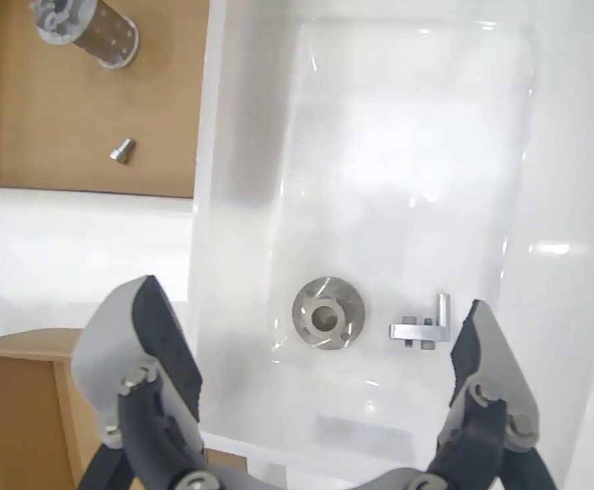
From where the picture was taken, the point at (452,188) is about 0.228 m away.
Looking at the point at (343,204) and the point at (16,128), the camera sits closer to the point at (343,204).
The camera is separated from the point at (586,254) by 0.209 m.
